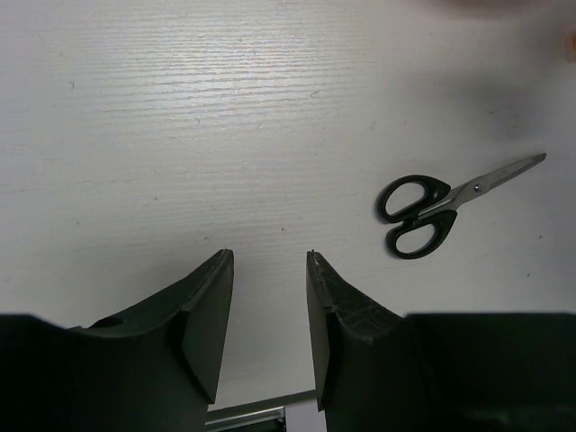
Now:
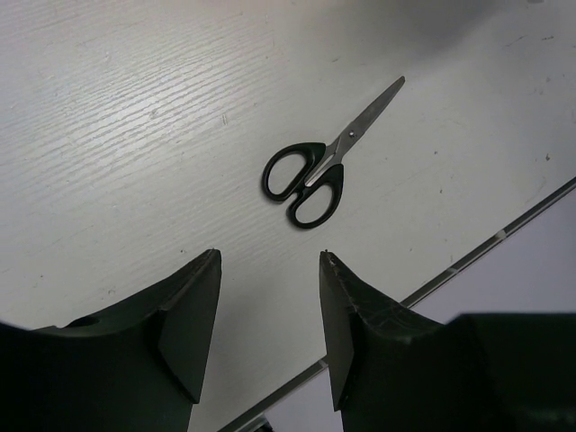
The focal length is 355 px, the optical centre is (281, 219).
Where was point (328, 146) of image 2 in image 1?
[451, 189]
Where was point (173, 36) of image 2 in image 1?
[363, 30]
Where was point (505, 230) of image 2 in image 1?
hidden
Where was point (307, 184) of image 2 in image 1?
[418, 216]
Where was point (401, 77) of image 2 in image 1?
[543, 154]
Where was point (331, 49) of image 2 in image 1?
[494, 101]
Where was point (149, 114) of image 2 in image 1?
[311, 92]
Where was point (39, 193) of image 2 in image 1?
[187, 123]
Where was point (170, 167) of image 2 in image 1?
[307, 149]
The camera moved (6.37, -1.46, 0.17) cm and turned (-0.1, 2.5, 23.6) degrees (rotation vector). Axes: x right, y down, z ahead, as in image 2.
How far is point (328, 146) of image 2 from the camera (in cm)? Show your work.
In image 1: (451, 189)
Lens distortion: small
Without the rotation = (451, 189) rotated by (0.1, -2.5, -23.6) degrees = (407, 128)
Shift in x = 407 - 328 = 79 px
Pixels from centre = 407 - 281 = 126 px
Depth = (focal length · move right - pixels from centre · move ahead) / shift = (355 · 6.37 - 126 · 0.17) / 79 = (2261.35 - 21.42) / 79 = 2239.93 / 79 = 28.4 cm
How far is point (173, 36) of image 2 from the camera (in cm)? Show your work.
In image 1: (363, 30)
Lens distortion: small
Without the rotation = (363, 30) rotated by (0.1, -2.5, -23.6) degrees = (265, 16)
Shift in x = 265 - 173 = 92 px
Pixels from centre = 265 - 281 = -16 px
Depth = (focal length · move right - pixels from centre · move ahead) / shift = (355 · 6.37 - (-16) · 0.17) / 92 = (2261.35 - (-2.72)) / 92 = 2264.07 / 92 = 24.6 cm
